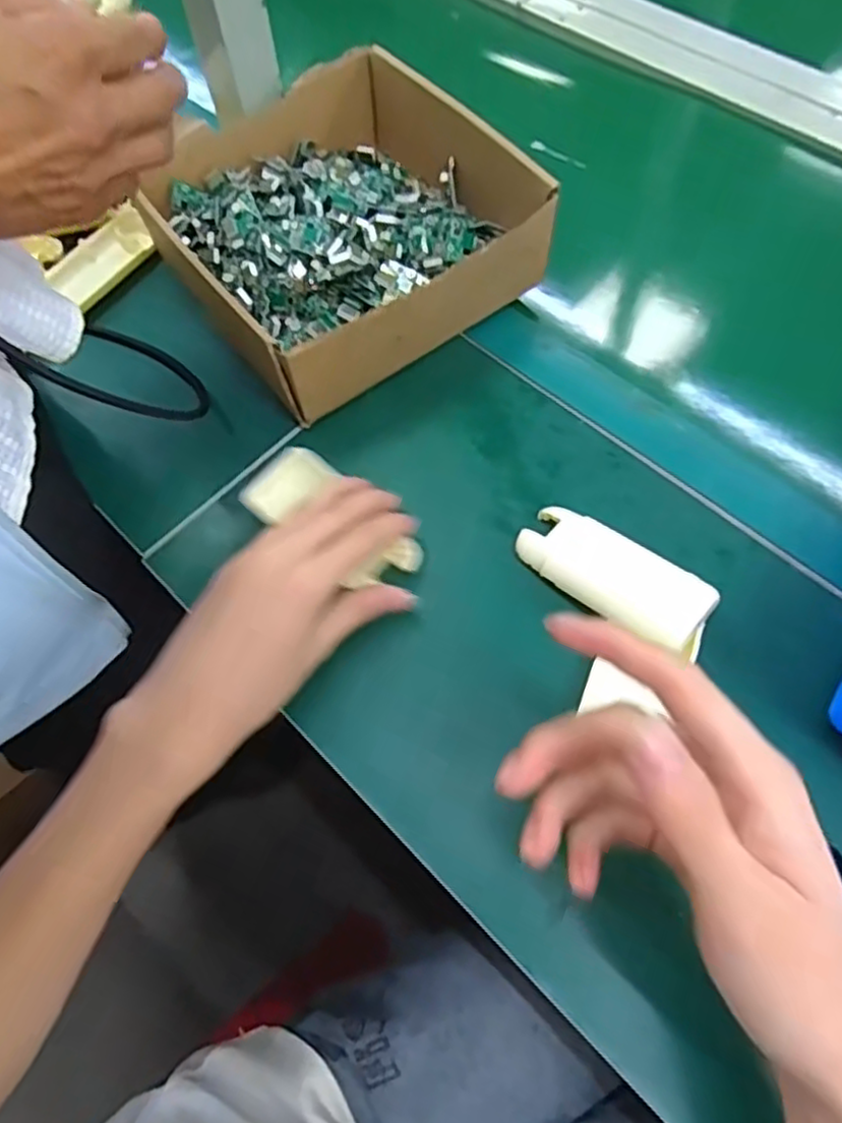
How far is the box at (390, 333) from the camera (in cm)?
45.9
